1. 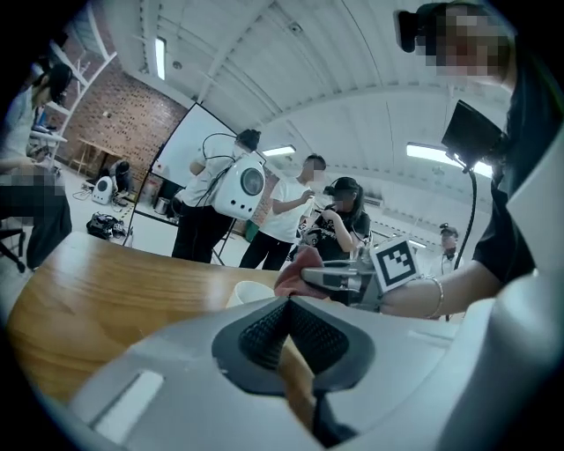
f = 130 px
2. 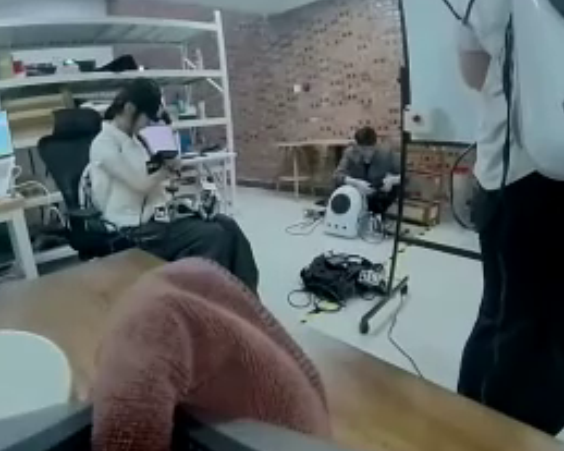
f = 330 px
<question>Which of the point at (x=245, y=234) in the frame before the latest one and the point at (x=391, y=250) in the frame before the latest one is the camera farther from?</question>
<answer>The point at (x=245, y=234) in the frame before the latest one</answer>
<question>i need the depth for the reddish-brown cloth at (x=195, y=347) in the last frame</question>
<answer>0.1 m</answer>
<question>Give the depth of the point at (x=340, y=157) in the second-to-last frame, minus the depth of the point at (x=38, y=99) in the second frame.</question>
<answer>1.1 m</answer>
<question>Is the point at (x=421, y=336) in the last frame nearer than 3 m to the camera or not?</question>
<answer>Yes</answer>
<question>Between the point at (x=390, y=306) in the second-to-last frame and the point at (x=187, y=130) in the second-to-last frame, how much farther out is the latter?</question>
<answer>0.9 m</answer>
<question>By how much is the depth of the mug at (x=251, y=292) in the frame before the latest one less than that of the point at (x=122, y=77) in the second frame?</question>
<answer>1.9 m</answer>
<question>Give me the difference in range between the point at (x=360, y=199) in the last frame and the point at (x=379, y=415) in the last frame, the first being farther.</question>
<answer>2.6 m</answer>
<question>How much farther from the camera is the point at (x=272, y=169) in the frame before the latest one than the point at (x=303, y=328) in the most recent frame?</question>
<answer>4.1 m</answer>
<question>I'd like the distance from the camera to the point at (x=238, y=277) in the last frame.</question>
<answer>1.5 m</answer>
